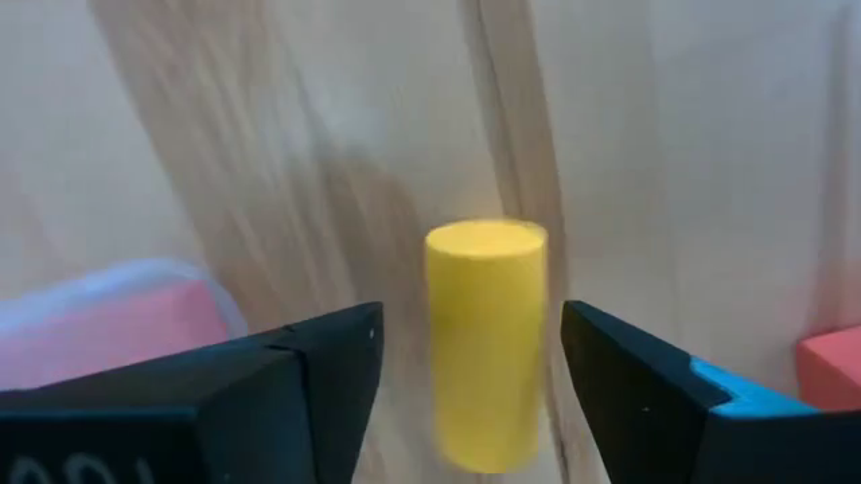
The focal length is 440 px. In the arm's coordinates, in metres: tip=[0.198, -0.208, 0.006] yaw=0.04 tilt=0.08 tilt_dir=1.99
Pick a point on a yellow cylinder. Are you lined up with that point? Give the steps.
Yellow cylinder: pixel (486, 343)
Spot straight below the gripper: (475, 321)
Offset right in the picture ~ 0.001 m
Offset up in the picture ~ 0.001 m
Picture right, in the arm's axes = (cos(yaw), sin(yaw)) = (cos(0.04), sin(0.04)) = (0.999, 0.040)
Picture up, in the arm's axes = (-sin(yaw), cos(yaw)) = (-0.040, 0.999)
Move = offset right * picture right + offset up * picture up = 0.001 * (0.999, 0.040) + 0.001 * (-0.040, 0.999) = (0.001, 0.001) m
Goal = tip + move = (0.198, -0.208) + (0.001, 0.001) = (0.199, -0.207) m
Length of the move = sqrt(0.001**2 + 0.001**2) = 0.001 m
Lined up (within 0.02 m)? 0.001 < 0.02, so yes
